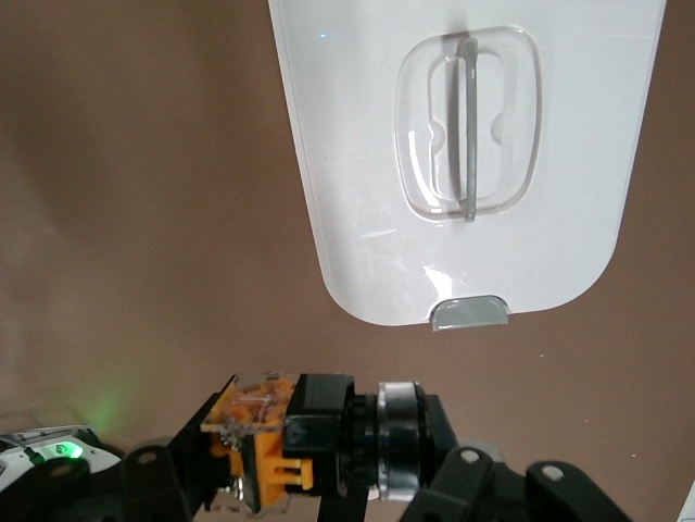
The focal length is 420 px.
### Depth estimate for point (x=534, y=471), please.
10.4 cm.

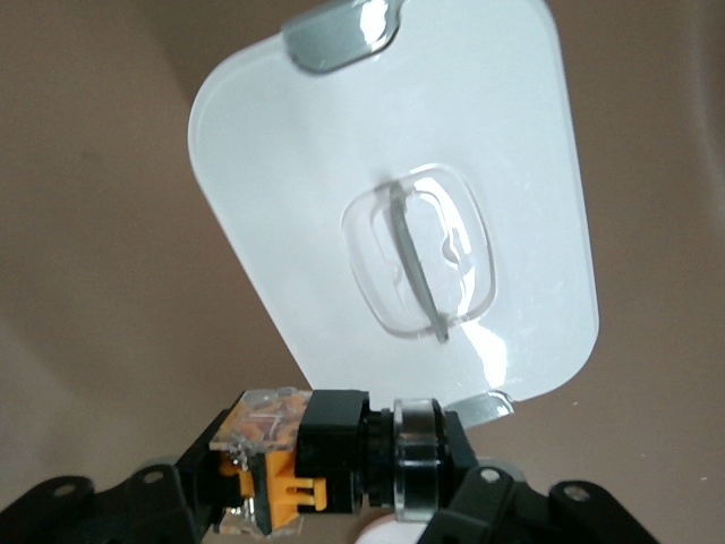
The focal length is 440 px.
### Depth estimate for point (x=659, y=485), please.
67.7 cm.

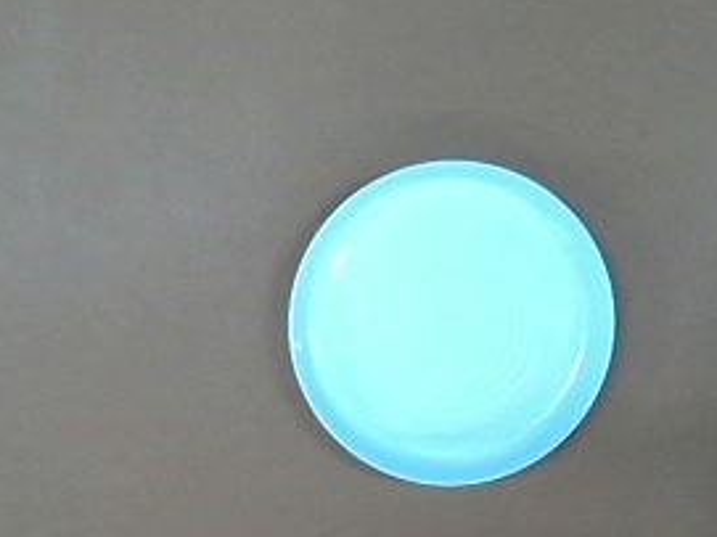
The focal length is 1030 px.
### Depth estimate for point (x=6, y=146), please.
62.1 cm.

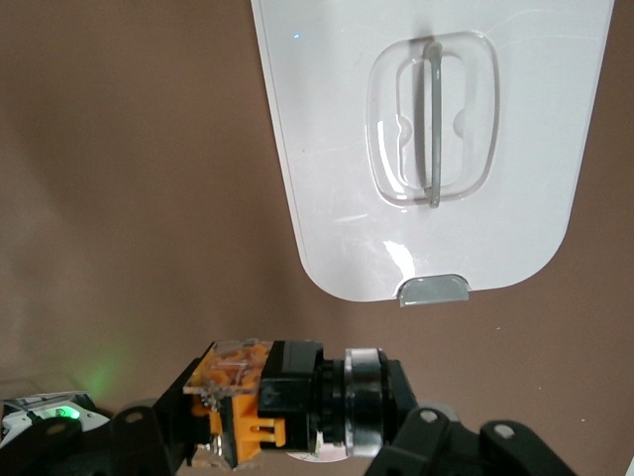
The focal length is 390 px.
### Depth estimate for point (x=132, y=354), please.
62.1 cm.

